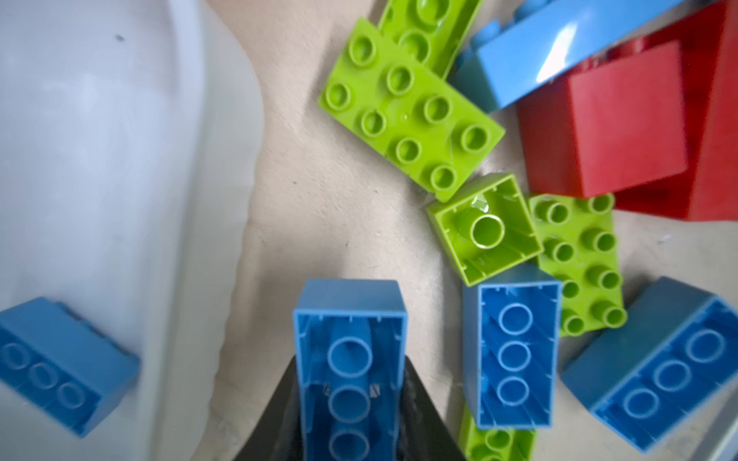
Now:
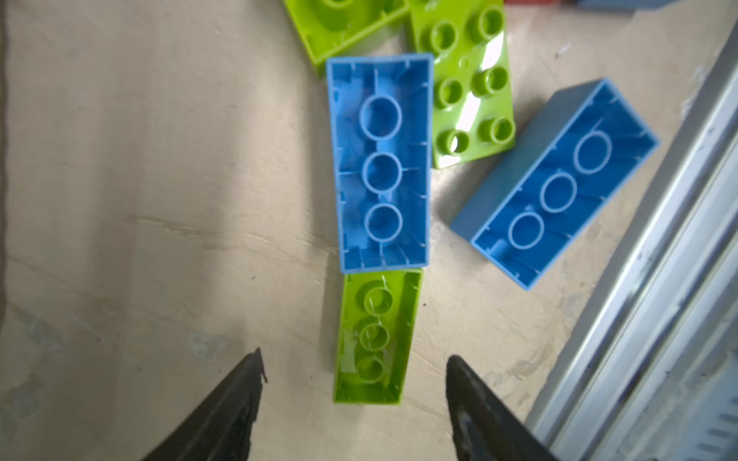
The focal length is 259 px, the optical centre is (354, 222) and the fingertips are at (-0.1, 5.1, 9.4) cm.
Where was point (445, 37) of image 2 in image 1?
[565, 253]
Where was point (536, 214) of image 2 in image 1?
[650, 391]
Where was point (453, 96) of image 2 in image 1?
[570, 291]
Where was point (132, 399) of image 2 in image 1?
out of view
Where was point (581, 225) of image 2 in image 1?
[696, 404]
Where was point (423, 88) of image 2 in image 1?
[552, 302]
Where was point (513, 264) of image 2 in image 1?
[628, 430]
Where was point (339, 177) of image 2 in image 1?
[480, 362]
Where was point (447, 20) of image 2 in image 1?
[567, 242]
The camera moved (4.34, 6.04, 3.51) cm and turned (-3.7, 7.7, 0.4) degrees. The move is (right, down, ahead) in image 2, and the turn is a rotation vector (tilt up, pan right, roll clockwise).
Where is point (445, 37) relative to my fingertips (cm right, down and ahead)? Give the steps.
In image 1: (565, 253)
Lens distortion: small
Corrected for the turn = (565, 253) rotated by (3.7, -7.7, -0.4) degrees = (512, 233)
Shift in y = 233 - 37 = 196 px
Pixels from centre = 233 - 222 = 11 px
Depth = (focal length * move down - pixels from centre * move ahead) / shift = (259 * 6.04 - 11 * 3.51) / 196 = (1564.36 - 38.61) / 196 = 1525.75 / 196 = 7.8 cm
Right of the camera ~ 2.8 cm
Down from the camera ~ -5.2 cm
Offset = (right, down, depth) - fingertips = (2.8, -5.2, 7.8) - (-0.1, 5.1, 9.4) = (2.9, -10.3, -1.6) cm
Between the fingers? no
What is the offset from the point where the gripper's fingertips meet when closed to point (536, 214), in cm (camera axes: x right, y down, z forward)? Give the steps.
In image 1: (650, 391)
Lens distortion: small, but non-square pixels can throw off triangulation
Estimated depth ~ 9.2 cm
Right of the camera = (x - centre x) * depth / focal length = (536 - 354) * 9.2 / 259 = 6.5 cm
Down from the camera = (y - centre y) * depth / focal length = (214 - 222) * 9.2 / 259 = -0.3 cm
Offset = (right, down, depth) - fingertips = (6.5, -0.3, 9.2) - (-0.1, 5.1, 9.4) = (6.6, -5.4, -0.2) cm
Between the fingers? no
